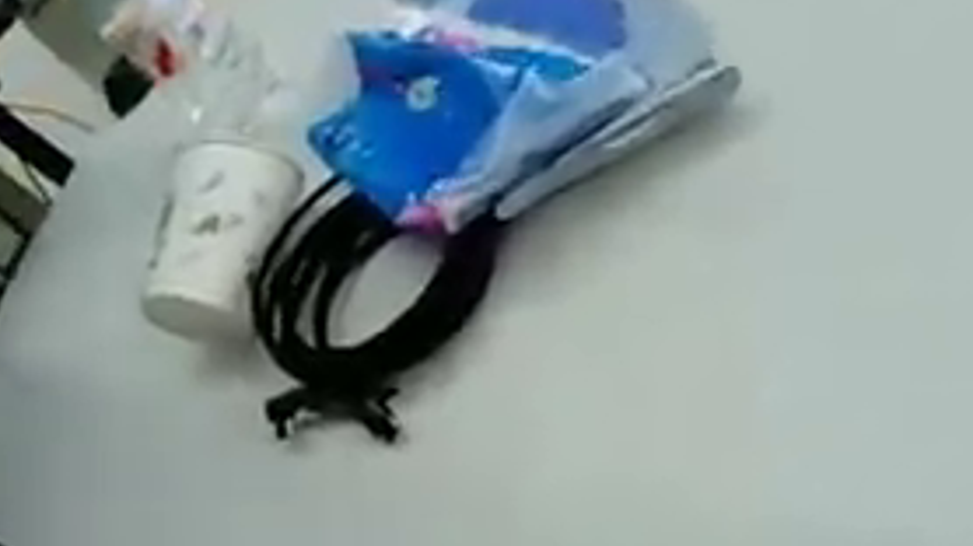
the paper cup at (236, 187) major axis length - 9.1 cm
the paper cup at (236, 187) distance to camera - 32.7 cm
